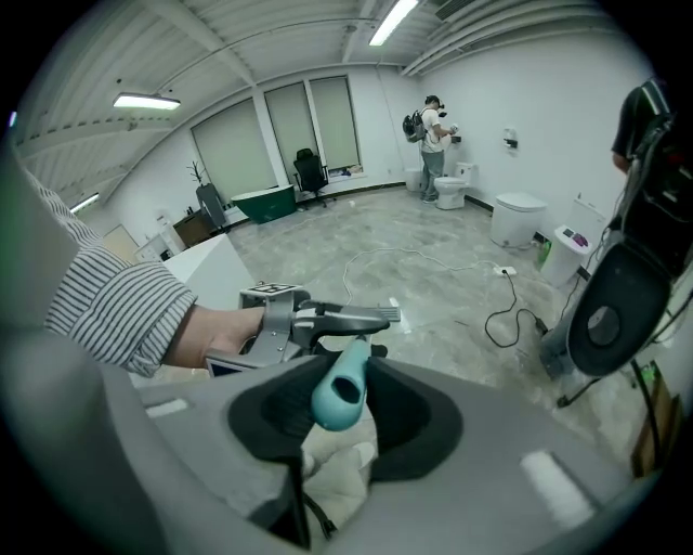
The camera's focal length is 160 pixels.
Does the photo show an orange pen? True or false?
False
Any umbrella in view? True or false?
False
